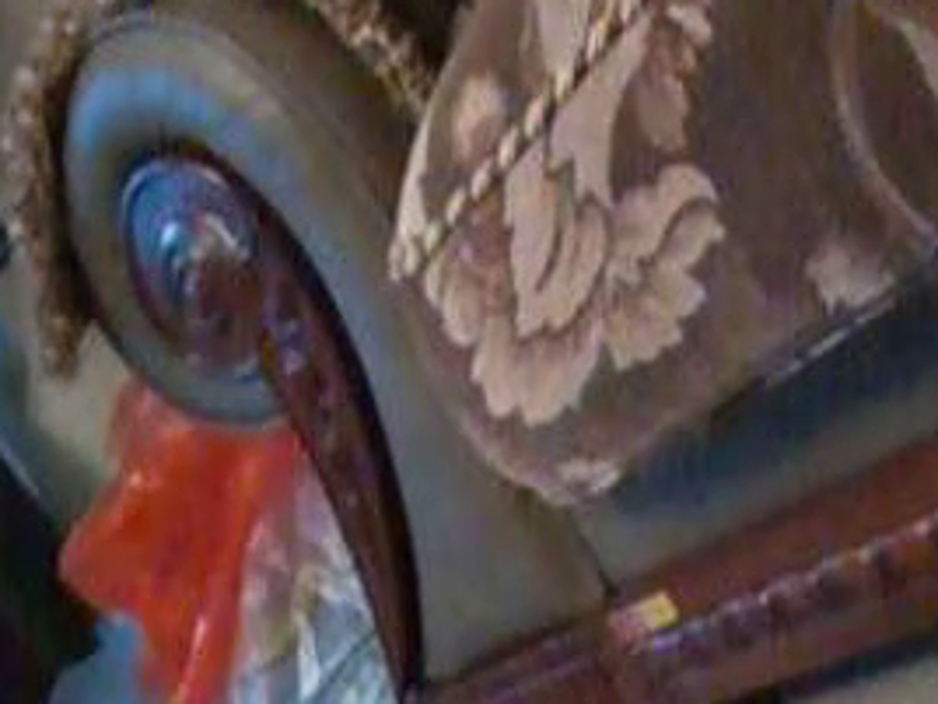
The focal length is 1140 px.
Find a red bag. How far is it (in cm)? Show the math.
Pixel: (159, 548)
Edge pixels: (75, 531), (239, 580)
Span in pixels = √((239 − 75)² + (580 − 531)²) = 171 px
Real span ≈ 16.8 cm
Depth = focal length × real span ÷ span in pixels = 1140 × 16.8 ÷ 171 = 112.0 cm
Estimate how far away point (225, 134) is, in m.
0.755
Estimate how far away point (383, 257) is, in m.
0.752
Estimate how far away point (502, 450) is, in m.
0.674
